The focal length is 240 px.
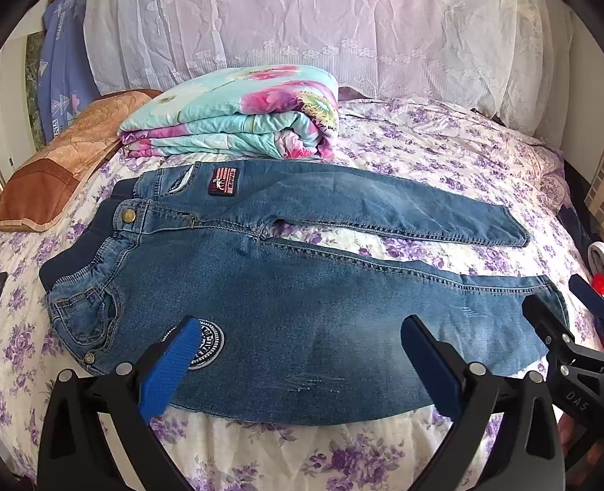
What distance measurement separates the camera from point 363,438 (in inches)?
4.80

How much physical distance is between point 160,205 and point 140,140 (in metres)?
0.271

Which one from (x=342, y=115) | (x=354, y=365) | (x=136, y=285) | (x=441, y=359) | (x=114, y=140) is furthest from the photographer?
(x=342, y=115)

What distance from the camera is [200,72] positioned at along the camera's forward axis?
0.590m

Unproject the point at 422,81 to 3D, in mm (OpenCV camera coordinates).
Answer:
(376, -511, 557)

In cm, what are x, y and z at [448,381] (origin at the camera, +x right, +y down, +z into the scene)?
(5.0, 4.6, 6.2)

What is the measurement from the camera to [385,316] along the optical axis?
0.191 m

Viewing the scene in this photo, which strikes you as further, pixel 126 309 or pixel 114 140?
pixel 114 140

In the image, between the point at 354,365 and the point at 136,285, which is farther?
the point at 136,285

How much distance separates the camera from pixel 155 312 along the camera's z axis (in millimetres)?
169

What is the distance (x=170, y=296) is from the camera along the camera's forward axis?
0.595ft

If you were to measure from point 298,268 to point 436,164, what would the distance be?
456 millimetres

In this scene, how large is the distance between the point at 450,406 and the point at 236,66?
33.69 inches

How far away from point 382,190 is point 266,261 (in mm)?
202

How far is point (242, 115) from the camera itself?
359 millimetres

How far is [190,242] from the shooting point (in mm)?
216

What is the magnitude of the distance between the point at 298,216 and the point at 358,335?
0.132 m

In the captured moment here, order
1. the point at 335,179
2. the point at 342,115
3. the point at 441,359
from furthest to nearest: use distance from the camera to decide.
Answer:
1. the point at 342,115
2. the point at 335,179
3. the point at 441,359

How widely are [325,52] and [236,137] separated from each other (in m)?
0.469

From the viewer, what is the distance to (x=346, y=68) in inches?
23.37

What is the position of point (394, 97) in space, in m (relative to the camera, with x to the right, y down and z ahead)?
(0.291, -0.467, 0.623)

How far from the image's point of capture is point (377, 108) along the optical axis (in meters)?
0.621

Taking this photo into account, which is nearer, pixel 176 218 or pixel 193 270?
pixel 193 270
